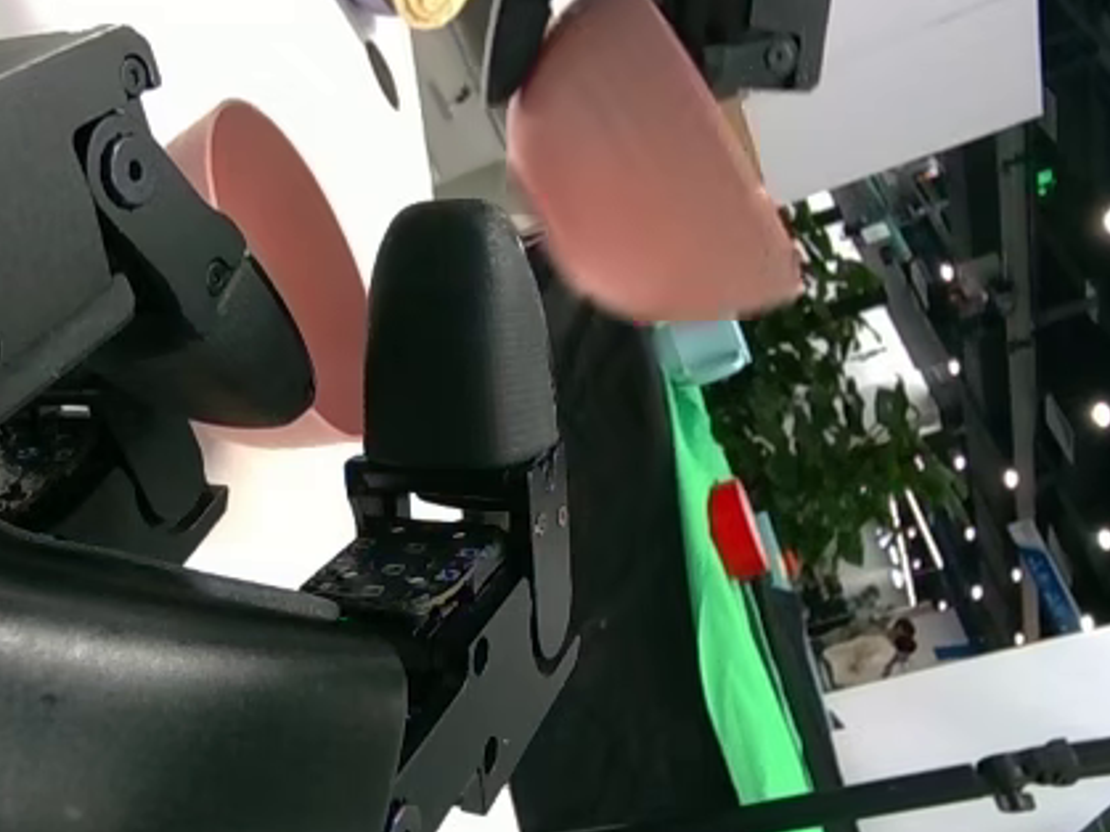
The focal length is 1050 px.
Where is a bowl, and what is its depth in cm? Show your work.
Location: (666, 231)
Edge pixels: (551, 27), (713, 319)
Size in pixels = √((713 − 551)² + (319 − 27)²) = 334 px
Physical size ≈ 10.6 cm
Distance from the camera = focal length × physical size ÷ size in pixels = 1050 × 10.6 ÷ 334 = 33.3 cm
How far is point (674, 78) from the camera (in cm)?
30.3
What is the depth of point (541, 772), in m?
0.959
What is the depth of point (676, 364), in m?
1.171
